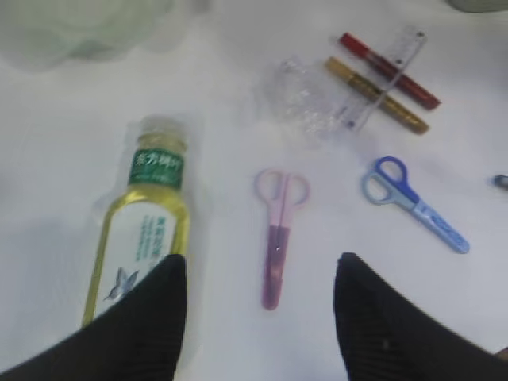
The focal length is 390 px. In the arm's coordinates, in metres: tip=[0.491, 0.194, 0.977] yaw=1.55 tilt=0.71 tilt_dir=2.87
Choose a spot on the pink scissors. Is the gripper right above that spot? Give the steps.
Pink scissors: pixel (278, 229)
Going straight down, the gripper lands at: (202, 296)
Error right in the image ≈ 0.063 m
Error up in the image ≈ 0.057 m
Image right, in the arm's axes = (cos(yaw), sin(yaw)) = (cos(1.55), sin(1.55)) = (0.021, 1.000)
Image up, in the arm's axes = (-sin(yaw), cos(yaw)) = (-1.000, 0.021)
Move = error right × image right + error up × image up = 0.063 × (0.021, 1.000) + 0.057 × (-1.000, 0.021) = (-0.056, 0.064) m
Goal = tip + move = (0.491, 0.194) + (-0.056, 0.064) = (0.435, 0.258) m
Distance to move = √((-0.056)² + 0.064²) = 0.085 m
Lined up (within 0.02 m)? 0.085 ≥ 0.02, so no
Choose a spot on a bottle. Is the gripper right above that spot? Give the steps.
Bottle: pixel (147, 221)
Going straight down, the gripper lands at: (202, 296)
Error right in the image ≈ -0.046 m
Error up in the image ≈ 0.047 m
Image right, in the arm's axes = (cos(yaw), sin(yaw)) = (cos(1.55), sin(1.55)) = (0.021, 1.000)
Image up, in the arm's axes = (-sin(yaw), cos(yaw)) = (-1.000, 0.021)
Move = error right × image right + error up × image up = -0.046 × (0.021, 1.000) + 0.047 × (-1.000, 0.021) = (-0.048, -0.045) m
Goal = tip + move = (0.491, 0.194) + (-0.048, -0.045) = (0.443, 0.149) m
Distance to move = √((-0.048)² + (-0.045)²) = 0.066 m
Lined up (within 0.02 m)? 0.066 ≥ 0.02, so no
